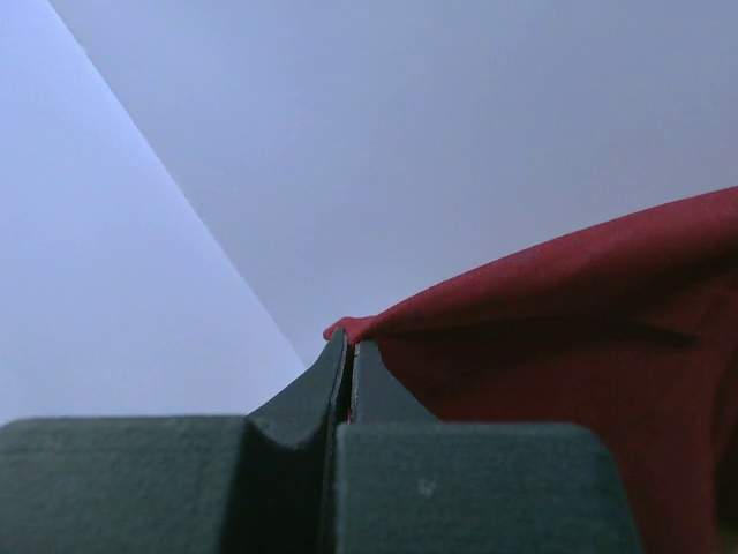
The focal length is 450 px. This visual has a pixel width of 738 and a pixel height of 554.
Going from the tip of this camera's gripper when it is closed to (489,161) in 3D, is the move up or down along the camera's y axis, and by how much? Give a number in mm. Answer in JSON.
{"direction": "up", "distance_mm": 161}

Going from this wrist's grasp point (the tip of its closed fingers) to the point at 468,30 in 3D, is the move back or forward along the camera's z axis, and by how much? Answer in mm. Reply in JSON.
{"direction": "forward", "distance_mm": 318}

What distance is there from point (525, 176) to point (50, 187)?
2.106ft

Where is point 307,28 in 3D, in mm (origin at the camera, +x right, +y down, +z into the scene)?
(-75, -295, 518)

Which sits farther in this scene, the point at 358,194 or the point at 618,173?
the point at 358,194

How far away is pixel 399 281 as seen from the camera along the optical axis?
67.0cm

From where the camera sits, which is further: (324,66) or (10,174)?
(10,174)

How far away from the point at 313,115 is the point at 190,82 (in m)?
0.182

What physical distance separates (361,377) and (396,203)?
519 millimetres

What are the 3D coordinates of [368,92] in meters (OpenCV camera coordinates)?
(-0.005, -0.226, 0.534)

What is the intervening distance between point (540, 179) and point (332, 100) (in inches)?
10.50

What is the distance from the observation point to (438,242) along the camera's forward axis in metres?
0.612

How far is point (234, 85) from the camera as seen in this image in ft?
1.921

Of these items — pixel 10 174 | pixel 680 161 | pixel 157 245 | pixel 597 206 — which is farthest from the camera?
pixel 157 245

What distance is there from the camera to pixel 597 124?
470 mm

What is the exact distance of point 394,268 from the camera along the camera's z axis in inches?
25.96

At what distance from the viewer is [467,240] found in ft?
1.958

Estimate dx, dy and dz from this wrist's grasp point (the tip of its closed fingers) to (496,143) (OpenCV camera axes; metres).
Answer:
(0.149, -0.177, 0.368)

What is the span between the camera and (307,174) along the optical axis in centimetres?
62.2

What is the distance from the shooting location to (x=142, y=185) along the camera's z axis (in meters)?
0.697

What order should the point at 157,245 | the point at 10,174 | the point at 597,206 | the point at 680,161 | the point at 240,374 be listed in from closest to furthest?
the point at 680,161, the point at 597,206, the point at 10,174, the point at 157,245, the point at 240,374

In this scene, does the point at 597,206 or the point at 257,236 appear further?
the point at 257,236

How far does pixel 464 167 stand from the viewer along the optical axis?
21.47 inches

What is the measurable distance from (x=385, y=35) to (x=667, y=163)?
0.329 meters

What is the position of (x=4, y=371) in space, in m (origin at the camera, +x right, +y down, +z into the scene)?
(-0.499, 0.119, 0.605)

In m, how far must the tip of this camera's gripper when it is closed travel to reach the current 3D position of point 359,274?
0.539

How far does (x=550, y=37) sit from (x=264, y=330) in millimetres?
631
